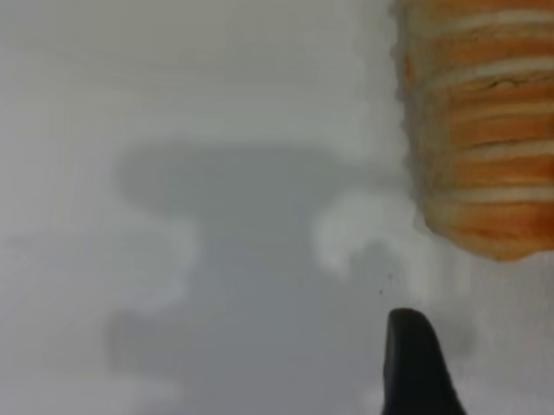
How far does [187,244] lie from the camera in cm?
24.9

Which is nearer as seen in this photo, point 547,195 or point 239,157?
point 547,195

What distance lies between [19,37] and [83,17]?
1.07 inches

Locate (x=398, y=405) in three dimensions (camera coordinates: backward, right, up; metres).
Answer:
(-0.089, 0.018, -0.030)

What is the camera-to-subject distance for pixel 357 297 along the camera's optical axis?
254mm

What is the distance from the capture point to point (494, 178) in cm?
22.3

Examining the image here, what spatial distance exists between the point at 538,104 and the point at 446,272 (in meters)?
0.080

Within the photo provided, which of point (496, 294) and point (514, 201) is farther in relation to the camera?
point (496, 294)

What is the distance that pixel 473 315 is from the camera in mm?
258

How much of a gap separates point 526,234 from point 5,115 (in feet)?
0.699

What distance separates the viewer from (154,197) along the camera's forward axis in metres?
0.249

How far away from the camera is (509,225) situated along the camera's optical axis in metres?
0.225

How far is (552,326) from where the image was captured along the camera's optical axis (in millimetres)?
261

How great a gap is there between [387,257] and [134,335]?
112mm

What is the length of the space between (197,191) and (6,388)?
11.0 centimetres

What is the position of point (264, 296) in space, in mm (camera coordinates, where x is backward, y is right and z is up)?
(-250, -6, -38)

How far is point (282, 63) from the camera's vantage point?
0.257 m

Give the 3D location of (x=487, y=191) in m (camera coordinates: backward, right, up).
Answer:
(-0.223, 0.080, 0.006)

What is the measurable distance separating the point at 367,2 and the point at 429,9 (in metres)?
0.034

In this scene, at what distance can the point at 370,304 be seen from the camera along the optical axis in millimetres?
254

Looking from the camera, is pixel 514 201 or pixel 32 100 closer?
pixel 514 201
